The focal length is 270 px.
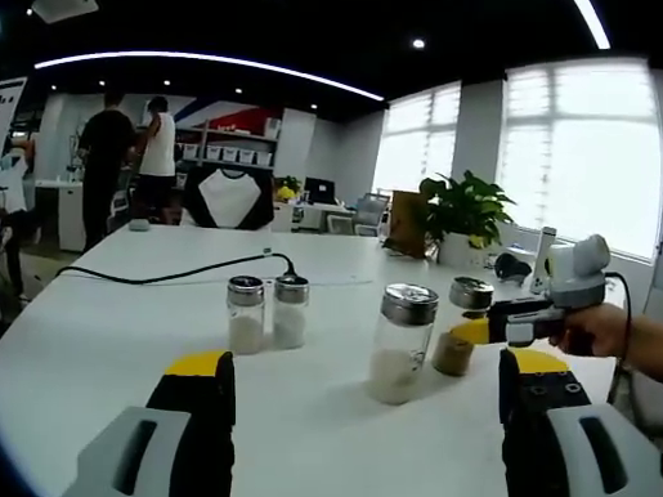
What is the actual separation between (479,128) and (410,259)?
231.8cm

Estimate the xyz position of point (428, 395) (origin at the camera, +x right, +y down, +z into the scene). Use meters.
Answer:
(0.101, 0.166, 0.255)

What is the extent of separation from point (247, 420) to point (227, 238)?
78.6cm

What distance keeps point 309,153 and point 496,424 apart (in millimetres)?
5388

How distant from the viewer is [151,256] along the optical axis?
1.847 ft

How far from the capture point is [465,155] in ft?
8.459

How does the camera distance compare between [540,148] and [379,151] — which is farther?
[379,151]

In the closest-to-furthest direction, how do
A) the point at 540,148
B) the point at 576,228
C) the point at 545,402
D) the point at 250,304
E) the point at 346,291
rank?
1. the point at 545,402
2. the point at 250,304
3. the point at 346,291
4. the point at 576,228
5. the point at 540,148

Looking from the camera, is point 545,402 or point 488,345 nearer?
point 545,402

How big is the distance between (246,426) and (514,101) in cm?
308.5

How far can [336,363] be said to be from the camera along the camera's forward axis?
0.310 m

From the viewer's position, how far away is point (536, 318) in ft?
0.675

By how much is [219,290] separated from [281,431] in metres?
0.334

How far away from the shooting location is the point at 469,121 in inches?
98.54

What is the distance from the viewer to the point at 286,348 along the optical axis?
13.00 inches

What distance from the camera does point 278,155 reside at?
15.664 ft

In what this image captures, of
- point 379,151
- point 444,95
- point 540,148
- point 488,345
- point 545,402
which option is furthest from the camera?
point 379,151

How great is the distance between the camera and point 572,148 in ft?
4.911

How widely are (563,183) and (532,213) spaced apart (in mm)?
414

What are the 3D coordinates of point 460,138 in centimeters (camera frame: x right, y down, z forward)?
(143.3, -125.3, 263.4)

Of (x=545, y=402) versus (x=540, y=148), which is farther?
(x=540, y=148)

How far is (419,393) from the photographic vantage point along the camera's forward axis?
0.854 feet

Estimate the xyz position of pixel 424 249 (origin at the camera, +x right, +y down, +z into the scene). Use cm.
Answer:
(34.8, 0.4, 97.9)
